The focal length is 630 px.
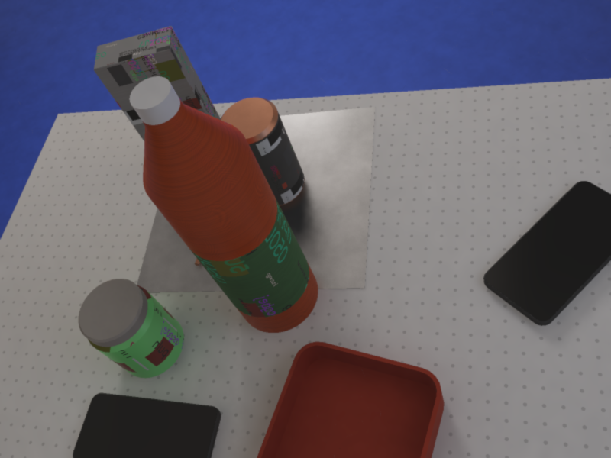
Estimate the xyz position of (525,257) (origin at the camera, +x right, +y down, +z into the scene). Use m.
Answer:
(0.218, 0.028, 0.622)

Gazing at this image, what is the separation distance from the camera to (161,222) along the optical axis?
77.4cm

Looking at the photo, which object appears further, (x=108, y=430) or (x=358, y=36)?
(x=358, y=36)

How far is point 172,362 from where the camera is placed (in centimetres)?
65.6

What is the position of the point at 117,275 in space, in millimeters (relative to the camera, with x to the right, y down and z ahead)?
(-224, 56, 747)

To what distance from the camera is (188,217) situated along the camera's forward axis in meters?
0.47

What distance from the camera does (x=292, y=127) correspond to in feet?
2.64

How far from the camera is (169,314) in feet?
2.15

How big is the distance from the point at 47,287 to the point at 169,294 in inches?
6.55

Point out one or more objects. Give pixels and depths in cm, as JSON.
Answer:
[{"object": "jar", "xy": [130, 328], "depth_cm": 58.6}, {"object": "can", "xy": [268, 145], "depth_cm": 65.5}, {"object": "bottle", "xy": [223, 208], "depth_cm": 47.3}, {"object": "phone", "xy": [556, 255], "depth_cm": 61.5}]

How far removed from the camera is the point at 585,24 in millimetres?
1803

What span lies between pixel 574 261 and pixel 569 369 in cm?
10.7

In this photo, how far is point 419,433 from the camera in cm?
56.3

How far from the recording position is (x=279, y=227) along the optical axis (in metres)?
0.55

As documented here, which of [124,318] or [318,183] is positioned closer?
[124,318]

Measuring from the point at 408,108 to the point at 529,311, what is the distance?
30.3cm

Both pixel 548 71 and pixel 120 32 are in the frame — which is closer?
pixel 548 71

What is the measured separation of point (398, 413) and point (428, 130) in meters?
0.34
